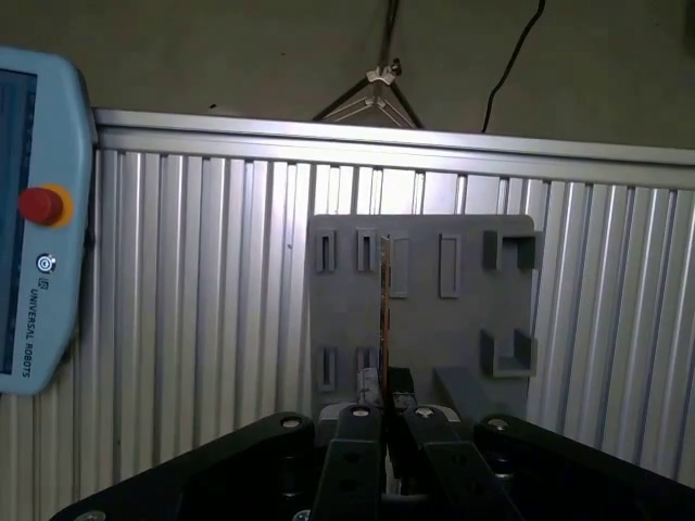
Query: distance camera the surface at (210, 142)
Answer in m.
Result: The camera is 0.393 m from the surface at (210, 142).
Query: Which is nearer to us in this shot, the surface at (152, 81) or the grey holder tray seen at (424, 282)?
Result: The grey holder tray seen at (424, 282) is closer to the camera.
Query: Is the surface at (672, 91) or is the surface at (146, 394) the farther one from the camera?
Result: The surface at (672, 91) is the farther one.
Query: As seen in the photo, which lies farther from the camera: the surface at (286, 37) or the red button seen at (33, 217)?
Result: It's the surface at (286, 37).
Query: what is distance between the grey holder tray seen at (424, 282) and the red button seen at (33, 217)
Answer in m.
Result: Close to 0.332 m.
